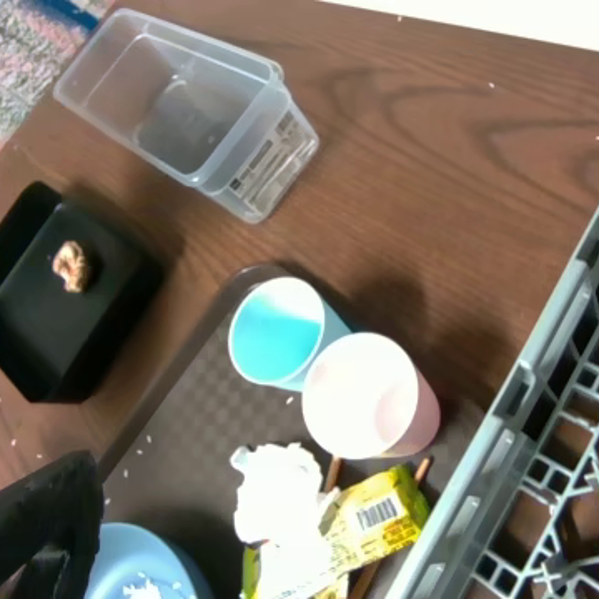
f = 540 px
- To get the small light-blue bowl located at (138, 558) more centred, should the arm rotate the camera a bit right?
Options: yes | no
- no
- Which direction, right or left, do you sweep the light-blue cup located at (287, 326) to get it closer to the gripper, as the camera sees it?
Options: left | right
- right
